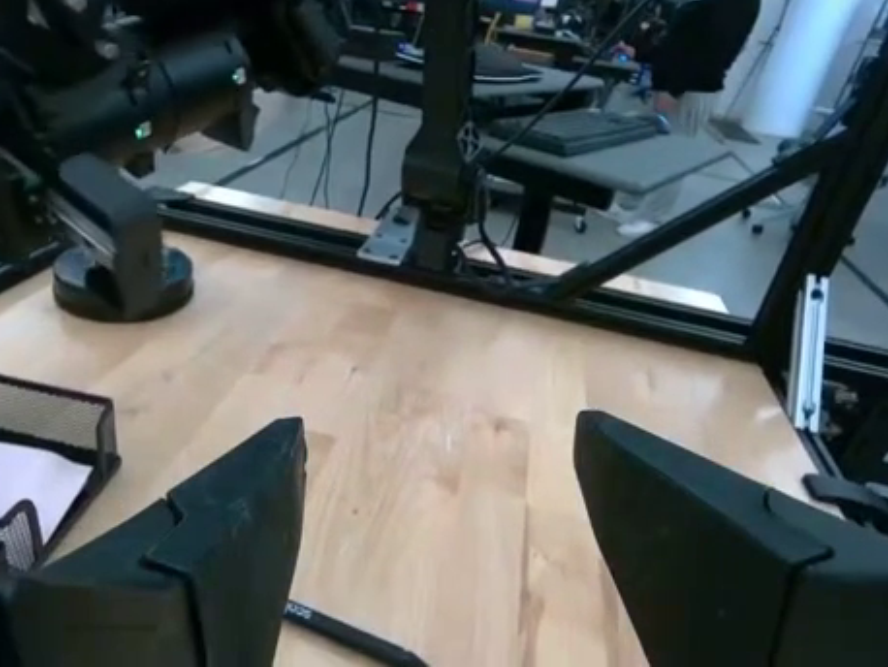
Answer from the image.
The forward offset of the black pen at (311, 619) from the gripper's fingertips along the gripper's axis is 154 mm.
Measured in the wrist cam image, the black pen at (311, 619)'s vertical distance from the end effector's aim line is 197 mm down.
With respect to the fingers, the black pen at (311, 619) is located on the left.
